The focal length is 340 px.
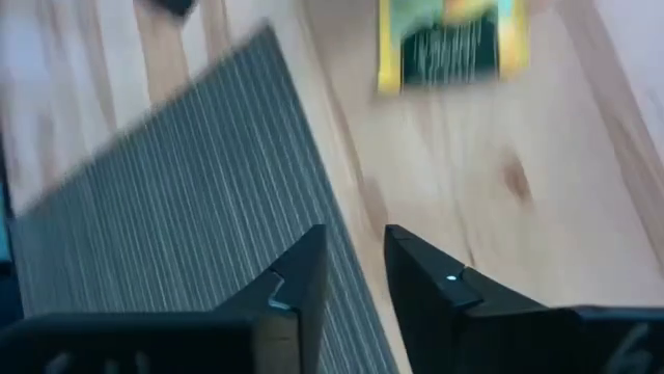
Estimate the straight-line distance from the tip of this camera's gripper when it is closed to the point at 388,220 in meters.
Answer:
0.065

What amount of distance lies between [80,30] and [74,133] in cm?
9.3

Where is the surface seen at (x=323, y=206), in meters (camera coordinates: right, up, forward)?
(-0.004, -0.011, 0.188)

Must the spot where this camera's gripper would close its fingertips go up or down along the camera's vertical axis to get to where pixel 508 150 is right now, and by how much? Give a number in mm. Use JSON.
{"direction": "up", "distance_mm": 34}

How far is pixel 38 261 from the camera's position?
0.326m

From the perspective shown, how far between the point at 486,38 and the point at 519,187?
6.8cm

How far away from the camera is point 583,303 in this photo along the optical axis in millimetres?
134

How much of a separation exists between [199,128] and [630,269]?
240mm

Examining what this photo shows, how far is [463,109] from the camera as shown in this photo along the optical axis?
0.156 m

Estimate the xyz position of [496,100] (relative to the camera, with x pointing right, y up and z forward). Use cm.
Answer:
(7.4, 3.8, 15.0)

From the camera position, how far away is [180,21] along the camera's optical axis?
0.798 feet

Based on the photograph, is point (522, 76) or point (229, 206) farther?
point (229, 206)

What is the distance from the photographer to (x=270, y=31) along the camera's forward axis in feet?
0.678

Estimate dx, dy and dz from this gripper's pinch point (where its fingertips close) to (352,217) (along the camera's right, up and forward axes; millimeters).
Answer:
(1, 2, 71)

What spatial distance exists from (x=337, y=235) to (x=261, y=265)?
0.180 ft

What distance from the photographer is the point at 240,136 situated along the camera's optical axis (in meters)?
0.215

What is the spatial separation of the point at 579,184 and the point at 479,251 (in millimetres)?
48

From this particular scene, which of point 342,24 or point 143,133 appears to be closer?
point 342,24

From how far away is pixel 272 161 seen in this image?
0.668 feet

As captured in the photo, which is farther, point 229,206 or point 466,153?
point 229,206

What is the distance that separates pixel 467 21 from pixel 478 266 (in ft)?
0.370

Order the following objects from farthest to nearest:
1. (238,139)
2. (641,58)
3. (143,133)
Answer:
1. (143,133)
2. (238,139)
3. (641,58)

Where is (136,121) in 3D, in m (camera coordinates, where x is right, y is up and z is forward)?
(-0.152, 0.051, 0.263)

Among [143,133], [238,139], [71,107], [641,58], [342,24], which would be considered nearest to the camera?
[641,58]

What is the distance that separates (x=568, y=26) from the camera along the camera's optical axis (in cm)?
13.8

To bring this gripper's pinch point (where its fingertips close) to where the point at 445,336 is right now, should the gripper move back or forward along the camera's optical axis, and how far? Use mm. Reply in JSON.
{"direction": "back", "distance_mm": 43}

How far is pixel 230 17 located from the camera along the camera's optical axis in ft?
0.725
